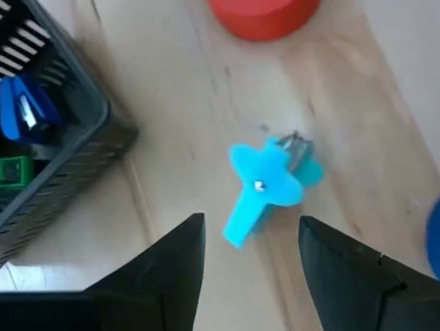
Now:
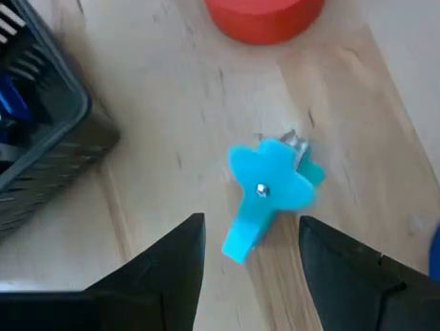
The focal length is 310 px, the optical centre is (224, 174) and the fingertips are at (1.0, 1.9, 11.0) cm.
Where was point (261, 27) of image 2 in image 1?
[261, 26]
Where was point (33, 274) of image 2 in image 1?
[72, 258]
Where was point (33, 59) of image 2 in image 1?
[60, 66]
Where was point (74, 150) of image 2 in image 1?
[100, 148]
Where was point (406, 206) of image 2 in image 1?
[403, 188]
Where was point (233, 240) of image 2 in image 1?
[235, 228]
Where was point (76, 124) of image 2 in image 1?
[100, 126]
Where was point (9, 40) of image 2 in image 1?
[38, 52]
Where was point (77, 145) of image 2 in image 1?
[102, 144]
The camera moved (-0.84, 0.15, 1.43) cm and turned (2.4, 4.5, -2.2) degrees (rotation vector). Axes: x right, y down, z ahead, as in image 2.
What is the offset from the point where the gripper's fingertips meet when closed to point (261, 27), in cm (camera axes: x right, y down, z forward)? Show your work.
In image 1: (261, 26)
Lens distortion: small
Without the rotation = (261, 26) rotated by (-2.4, -4.5, 2.2) degrees = (241, 44)
Parallax in x = 241 - 261 = -20 px
Pixels from centre = 241 - 224 = 17 px
Depth = (focal length · move right - pixels from centre · move ahead) / parallax = (310 · (-0.84) - 17 · 1.43) / (-20) = (-260.4 - 24.31) / (-20) = -284.71 / (-20) = 14.2 cm
Right of the camera = (x - centre x) · depth / focal length = (261 - 224) · 14.2 / 310 = 1.7 cm
Down from the camera = (y - centre y) · depth / focal length = (27 - 174) · 14.2 / 310 = -6.7 cm
Offset = (right, down, depth) - fingertips = (1.7, -6.7, 14.2) - (1.0, 1.9, 11.0) = (0.7, -8.6, 3.2) cm
Would closing now pinch that exact spot? no
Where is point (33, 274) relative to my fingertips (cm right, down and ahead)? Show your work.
In image 1: (72, 258)
Lens distortion: small
Without the rotation = (72, 258) rotated by (-2.4, -4.5, 2.2) degrees = (35, 269)
Parallax in y = 269 - 274 = -5 px, too small to triangulate
Depth ≈ 16.7 cm
Right of the camera = (x - centre x) · depth / focal length = (33 - 224) · 16.7 / 310 = -10.3 cm
Down from the camera = (y - centre y) · depth / focal length = (274 - 174) · 16.7 / 310 = 5.4 cm
Offset = (right, down, depth) - fingertips = (-10.3, 5.4, 16.7) - (1.0, 1.9, 11.0) = (-11.3, 3.5, 5.7) cm
Would closing now pinch that exact spot? no
